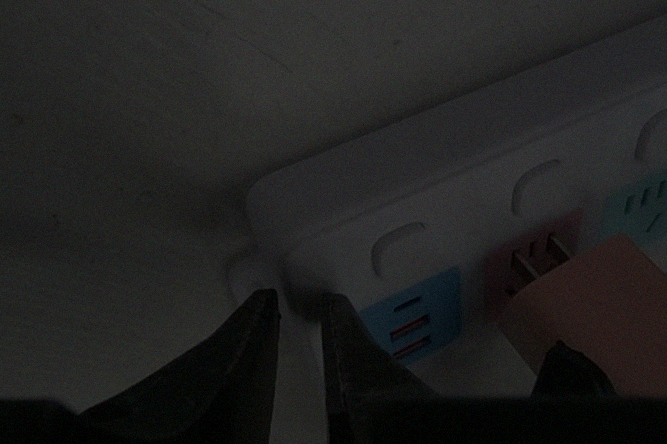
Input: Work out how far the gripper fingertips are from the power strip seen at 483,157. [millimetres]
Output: 58 millimeters
